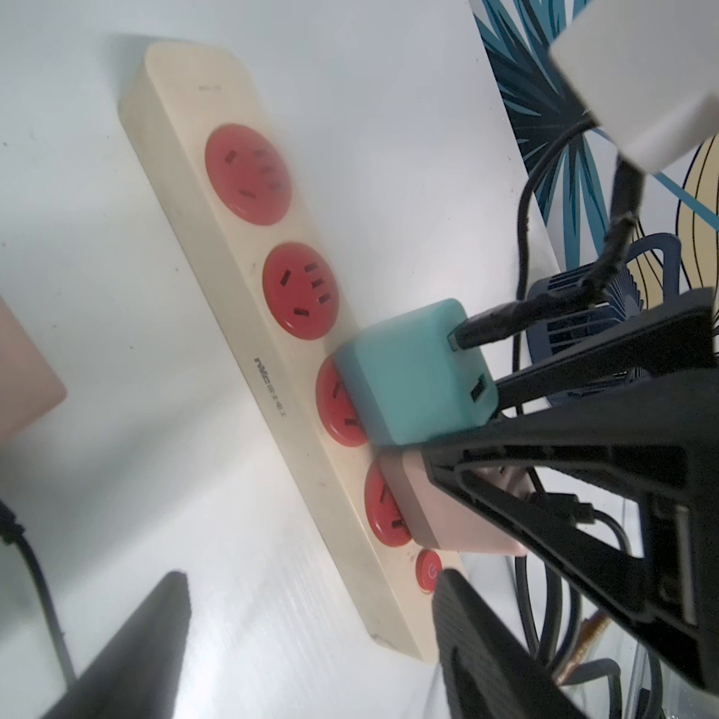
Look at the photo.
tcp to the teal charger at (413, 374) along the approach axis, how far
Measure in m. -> 0.057 m
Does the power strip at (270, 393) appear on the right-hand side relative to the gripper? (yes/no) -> No
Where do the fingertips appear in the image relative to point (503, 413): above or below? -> Below
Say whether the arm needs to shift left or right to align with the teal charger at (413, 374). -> Right
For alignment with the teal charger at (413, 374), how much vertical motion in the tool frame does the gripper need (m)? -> 0.022 m up
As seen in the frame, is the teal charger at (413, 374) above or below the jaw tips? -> Above
